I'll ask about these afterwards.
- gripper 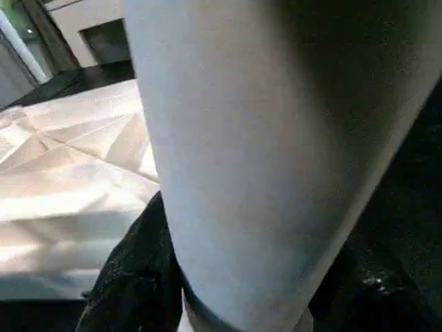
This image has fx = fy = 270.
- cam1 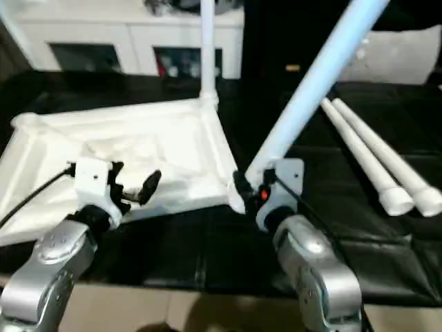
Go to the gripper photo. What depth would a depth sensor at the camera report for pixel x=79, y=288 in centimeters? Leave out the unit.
24.3

